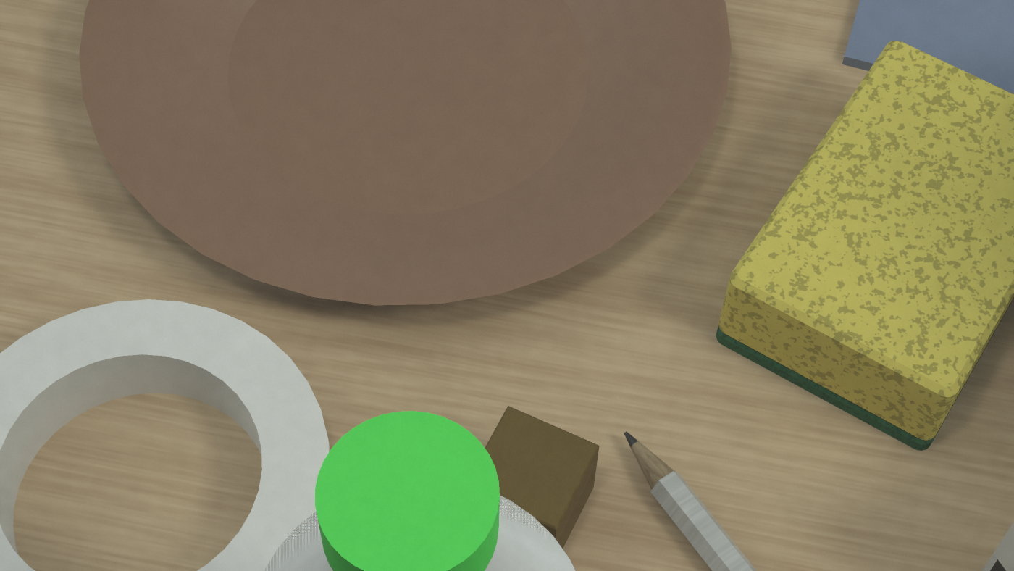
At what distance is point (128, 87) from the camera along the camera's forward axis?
0.563 meters

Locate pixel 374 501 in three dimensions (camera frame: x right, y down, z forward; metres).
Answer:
(-0.021, 0.035, 0.272)

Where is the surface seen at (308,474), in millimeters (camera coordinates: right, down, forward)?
(-57, 54, 481)

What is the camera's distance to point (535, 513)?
1.544 ft

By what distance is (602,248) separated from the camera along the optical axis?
1.723 feet

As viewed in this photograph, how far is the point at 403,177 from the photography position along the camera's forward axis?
56.2 cm

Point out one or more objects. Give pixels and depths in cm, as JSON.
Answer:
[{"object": "sponge", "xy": [888, 249], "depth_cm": 51.0}]

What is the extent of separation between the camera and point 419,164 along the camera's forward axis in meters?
0.565

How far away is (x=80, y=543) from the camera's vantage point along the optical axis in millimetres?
495

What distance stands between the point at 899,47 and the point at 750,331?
11.2 centimetres

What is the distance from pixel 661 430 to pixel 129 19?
23.1 centimetres

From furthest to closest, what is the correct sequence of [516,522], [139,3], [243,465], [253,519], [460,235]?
[139,3] → [460,235] → [243,465] → [253,519] → [516,522]

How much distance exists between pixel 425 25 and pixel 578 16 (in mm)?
54

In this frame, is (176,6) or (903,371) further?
(176,6)

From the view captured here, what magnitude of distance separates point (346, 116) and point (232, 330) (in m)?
0.103

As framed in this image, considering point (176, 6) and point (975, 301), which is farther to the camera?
point (176, 6)

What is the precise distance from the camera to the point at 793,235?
512 mm

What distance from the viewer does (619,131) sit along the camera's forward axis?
22.30 inches
